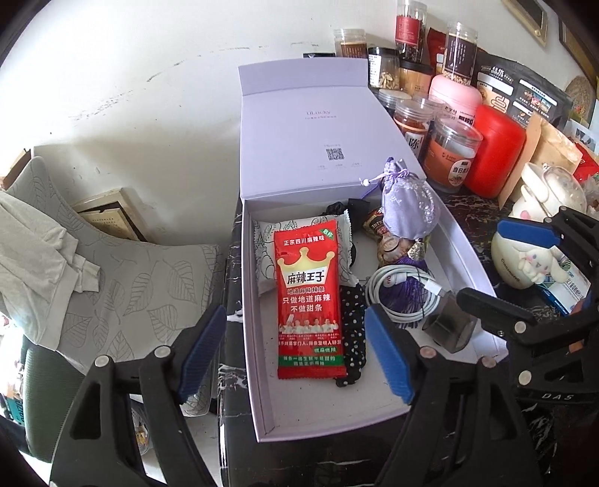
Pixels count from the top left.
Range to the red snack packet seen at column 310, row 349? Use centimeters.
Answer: The red snack packet seen at column 310, row 349 sits about 17.2 cm away.
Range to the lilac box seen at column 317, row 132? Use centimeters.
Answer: The lilac box seen at column 317, row 132 sits about 27.7 cm away.
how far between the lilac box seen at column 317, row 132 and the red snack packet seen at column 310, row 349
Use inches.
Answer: Around 10.0 in.
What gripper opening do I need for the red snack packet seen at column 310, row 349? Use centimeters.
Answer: 5.3 cm, roughly.
